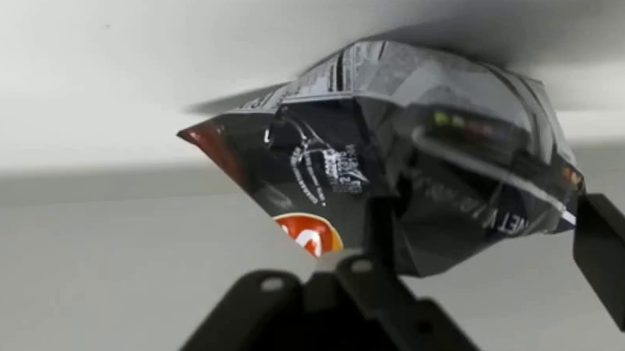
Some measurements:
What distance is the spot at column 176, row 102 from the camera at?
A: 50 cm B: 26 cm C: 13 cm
B
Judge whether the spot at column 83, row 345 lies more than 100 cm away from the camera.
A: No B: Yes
A
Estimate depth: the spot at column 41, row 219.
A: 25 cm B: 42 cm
B
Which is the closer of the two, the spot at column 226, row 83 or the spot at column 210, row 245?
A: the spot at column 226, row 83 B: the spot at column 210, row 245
A
